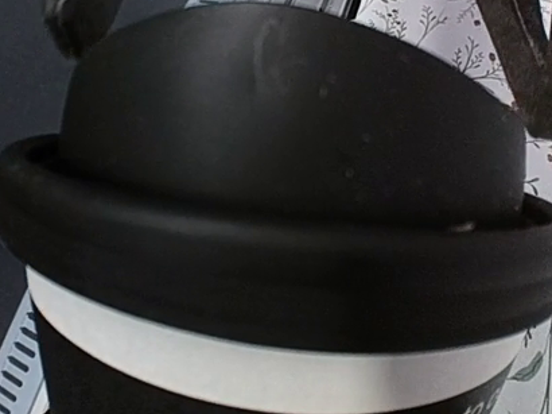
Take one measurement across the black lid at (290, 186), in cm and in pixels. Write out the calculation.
Physical size: about 3.1 cm
Edge pixels: (261, 343), (323, 15)
Size in the image = sqrt((323 - 261)^2 + (343 - 15)^2) = 334 px
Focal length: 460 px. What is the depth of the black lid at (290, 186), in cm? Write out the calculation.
Distance = focal length * physical size / size in the image = 460 * 3.1 / 334 = 4.3 cm
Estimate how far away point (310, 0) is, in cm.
35.4
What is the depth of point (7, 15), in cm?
40.7
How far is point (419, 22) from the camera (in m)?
0.332
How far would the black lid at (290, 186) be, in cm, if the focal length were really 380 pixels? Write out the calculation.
Distance = focal length * physical size / size in the image = 380 * 3.1 / 334 = 3.5 cm
